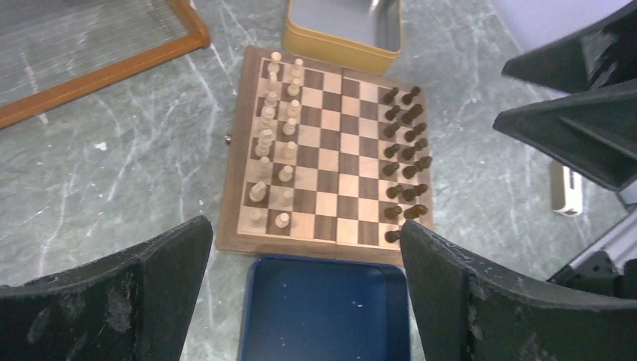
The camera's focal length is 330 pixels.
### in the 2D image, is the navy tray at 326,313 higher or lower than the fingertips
Lower.

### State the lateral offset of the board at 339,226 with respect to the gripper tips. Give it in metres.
Right 0.032 metres.

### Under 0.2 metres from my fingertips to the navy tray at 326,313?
No.

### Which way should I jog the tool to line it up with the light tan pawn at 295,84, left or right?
Left.

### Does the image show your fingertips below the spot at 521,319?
No.

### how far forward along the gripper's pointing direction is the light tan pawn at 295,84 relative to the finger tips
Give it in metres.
Around 0.304 metres.

